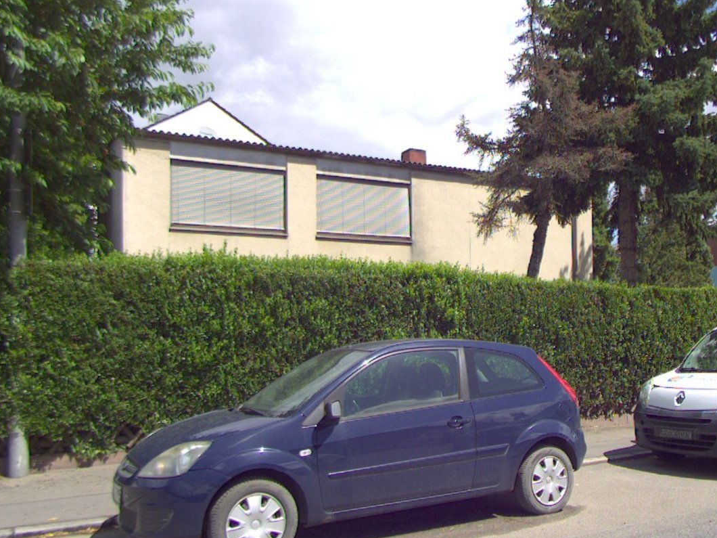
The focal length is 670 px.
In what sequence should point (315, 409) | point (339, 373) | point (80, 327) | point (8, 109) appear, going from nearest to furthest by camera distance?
point (315, 409), point (339, 373), point (8, 109), point (80, 327)

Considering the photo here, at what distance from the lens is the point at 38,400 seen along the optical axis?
7154 mm

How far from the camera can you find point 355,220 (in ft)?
62.9

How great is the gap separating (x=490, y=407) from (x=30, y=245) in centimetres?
628

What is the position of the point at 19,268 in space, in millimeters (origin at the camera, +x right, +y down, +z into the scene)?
(-3355, 8, 7141)

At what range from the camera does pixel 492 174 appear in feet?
45.2

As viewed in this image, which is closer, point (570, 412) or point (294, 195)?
point (570, 412)

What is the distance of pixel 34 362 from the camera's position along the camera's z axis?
7152mm

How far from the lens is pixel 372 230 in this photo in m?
19.3

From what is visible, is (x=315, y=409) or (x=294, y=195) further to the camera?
(x=294, y=195)

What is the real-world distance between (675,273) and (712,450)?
36.2 metres

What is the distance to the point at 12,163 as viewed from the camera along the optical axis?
22.2ft

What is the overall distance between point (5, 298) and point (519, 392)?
5.14 meters

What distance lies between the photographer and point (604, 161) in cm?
1132

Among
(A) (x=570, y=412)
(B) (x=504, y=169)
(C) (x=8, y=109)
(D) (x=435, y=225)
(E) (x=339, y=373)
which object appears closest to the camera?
(E) (x=339, y=373)

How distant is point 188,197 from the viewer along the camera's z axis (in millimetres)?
17472

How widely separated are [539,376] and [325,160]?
556 inches

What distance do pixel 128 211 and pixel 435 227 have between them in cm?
846

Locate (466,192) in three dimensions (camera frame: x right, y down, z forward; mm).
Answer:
(3398, -2287, 20626)

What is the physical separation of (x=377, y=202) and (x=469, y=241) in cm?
323

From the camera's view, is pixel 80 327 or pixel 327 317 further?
pixel 327 317

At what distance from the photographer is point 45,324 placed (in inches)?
282

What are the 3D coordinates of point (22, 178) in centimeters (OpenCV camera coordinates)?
(-334, -85, 723)
